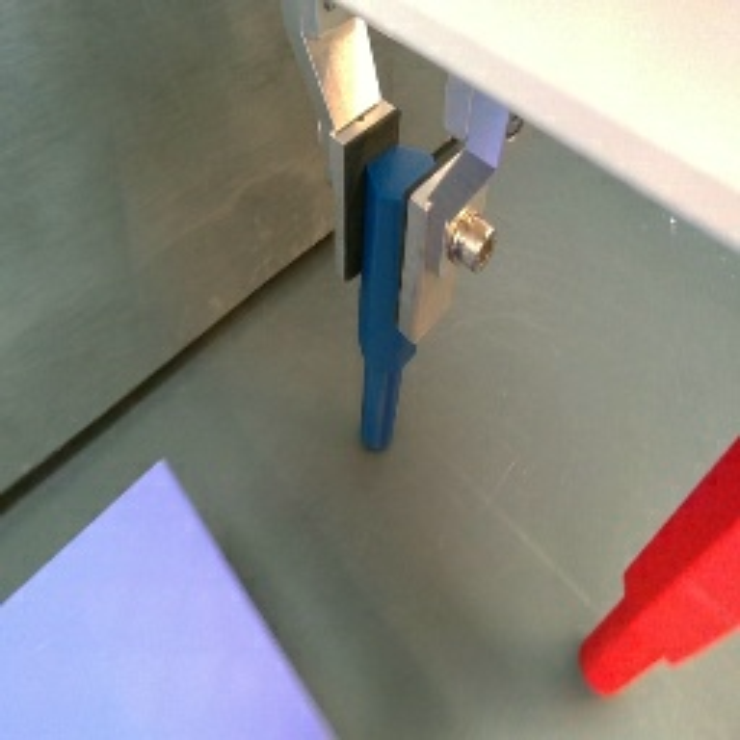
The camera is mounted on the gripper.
* **distance camera to the surface at (85, 247):** 20.2 cm.
* **far object the surface at (137, 117) vs the surface at (177, 501):** The surface at (137, 117).
* **the surface at (452, 252) camera depth:** 12.7 cm.
* **the surface at (605, 215) depth value:** 28.2 cm.
* **the surface at (640, 411) z-depth:** 21.0 cm.
* **depth of the surface at (651, 556):** 11.4 cm.
* **straight-line distance the surface at (452, 252) to the surface at (605, 215):** 20.8 cm.
